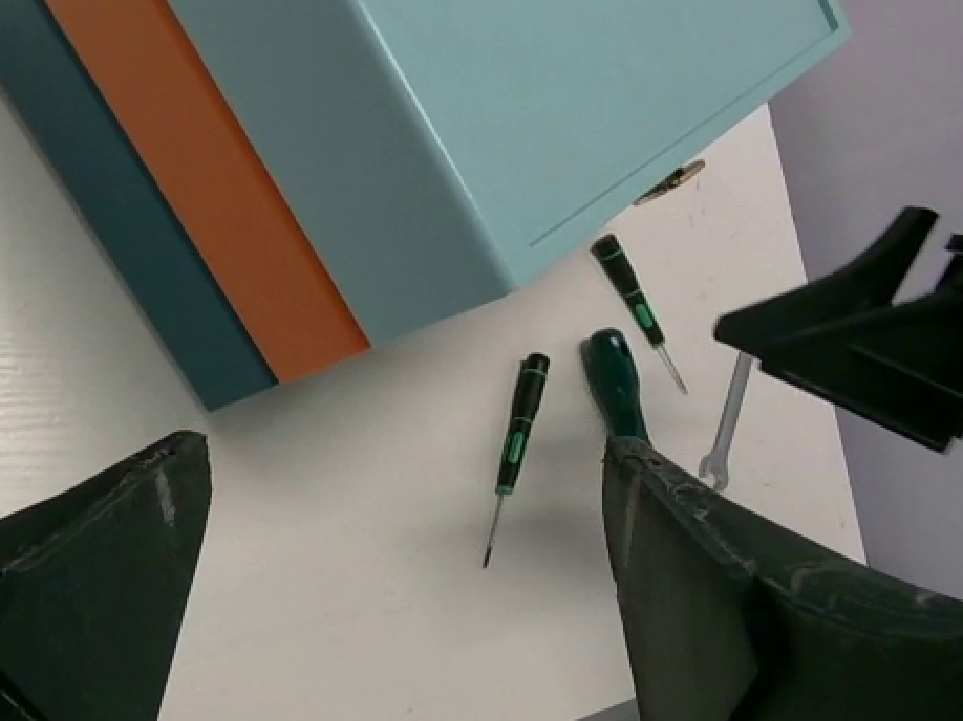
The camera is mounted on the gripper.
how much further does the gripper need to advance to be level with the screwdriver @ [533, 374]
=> 0.263 m
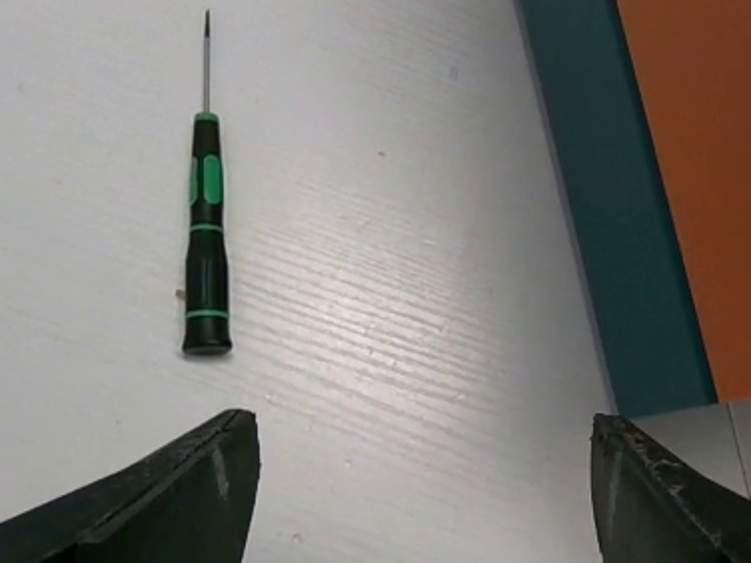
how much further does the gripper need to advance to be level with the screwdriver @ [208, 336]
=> 0.106 m
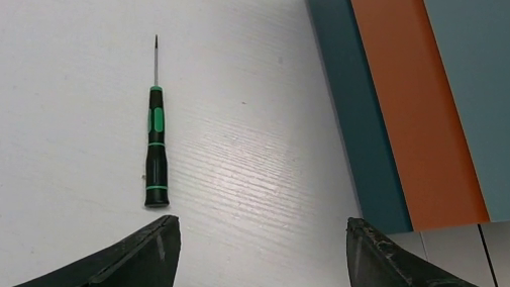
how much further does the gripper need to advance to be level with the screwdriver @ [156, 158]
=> 0.125 m
